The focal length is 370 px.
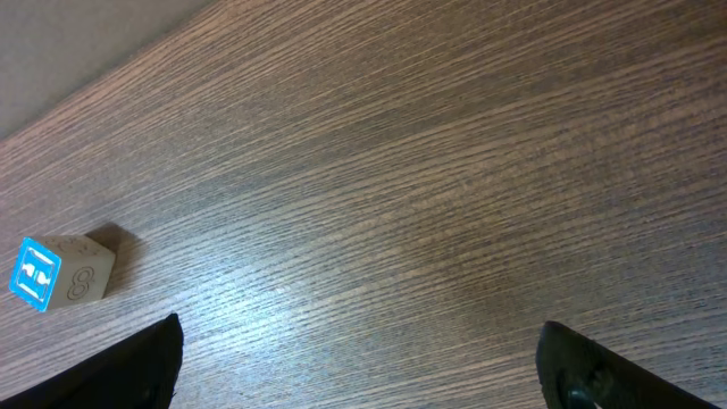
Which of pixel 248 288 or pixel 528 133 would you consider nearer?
pixel 528 133

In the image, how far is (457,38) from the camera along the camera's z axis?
16.1 centimetres

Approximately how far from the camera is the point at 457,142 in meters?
0.158

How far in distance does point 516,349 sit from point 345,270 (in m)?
0.077

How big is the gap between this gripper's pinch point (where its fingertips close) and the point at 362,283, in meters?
0.071

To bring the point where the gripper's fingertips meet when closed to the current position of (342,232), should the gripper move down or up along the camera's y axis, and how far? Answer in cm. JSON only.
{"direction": "up", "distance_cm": 2.1}

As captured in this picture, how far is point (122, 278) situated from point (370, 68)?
17.4cm

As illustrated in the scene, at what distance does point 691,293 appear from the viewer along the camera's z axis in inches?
5.24

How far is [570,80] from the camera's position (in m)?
0.148

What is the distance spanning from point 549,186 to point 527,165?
0.039 feet

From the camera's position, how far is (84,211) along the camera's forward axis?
8.32 inches

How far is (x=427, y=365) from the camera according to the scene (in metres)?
0.156

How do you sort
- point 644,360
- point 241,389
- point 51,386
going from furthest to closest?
point 241,389 > point 644,360 > point 51,386

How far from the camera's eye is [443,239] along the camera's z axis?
157 millimetres

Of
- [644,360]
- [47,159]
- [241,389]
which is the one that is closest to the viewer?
[644,360]

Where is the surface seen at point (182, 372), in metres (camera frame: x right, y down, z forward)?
(-0.092, 0.087, 0.188)

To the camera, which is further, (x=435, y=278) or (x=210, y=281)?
(x=210, y=281)

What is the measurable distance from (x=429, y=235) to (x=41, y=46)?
0.715 ft

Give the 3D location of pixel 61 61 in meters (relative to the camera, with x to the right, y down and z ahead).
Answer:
(-0.165, -0.078, 0.202)

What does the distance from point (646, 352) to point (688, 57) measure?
0.367 ft

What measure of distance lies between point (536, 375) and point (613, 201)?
0.245ft

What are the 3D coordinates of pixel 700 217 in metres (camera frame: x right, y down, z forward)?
(0.125, 0.005, 0.134)

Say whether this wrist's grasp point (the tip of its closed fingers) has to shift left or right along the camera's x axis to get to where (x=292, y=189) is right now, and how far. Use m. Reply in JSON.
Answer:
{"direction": "left", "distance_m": 0.032}

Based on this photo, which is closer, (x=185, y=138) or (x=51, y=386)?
(x=51, y=386)

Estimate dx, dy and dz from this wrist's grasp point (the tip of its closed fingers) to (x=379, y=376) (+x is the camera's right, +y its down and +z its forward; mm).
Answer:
(9, 41, 66)

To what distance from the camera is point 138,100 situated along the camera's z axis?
20.5 centimetres

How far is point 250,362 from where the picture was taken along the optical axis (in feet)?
0.585
